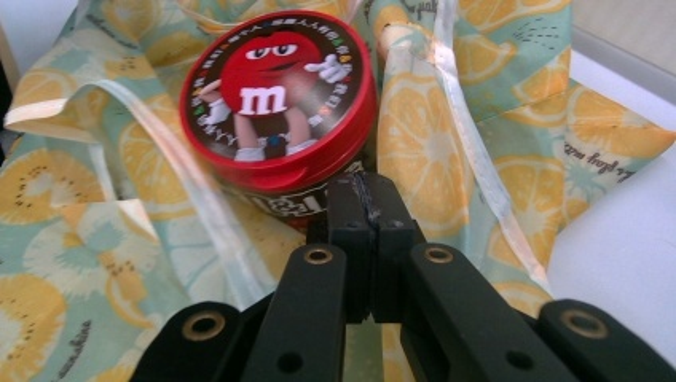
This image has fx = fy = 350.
Determine the distance from the point at (190, 222) to the point at (625, 269). (Unit: cm)

16.0 centimetres.

How far does the camera sit from the point at (158, 131)? (Unit: cm)

10.9 centimetres.

Compare the depth of the point at (133, 300) and the point at (405, 301). Which is farther?

The point at (133, 300).

The point at (190, 222) — depth? (Unit: cm)

10.3 centimetres.

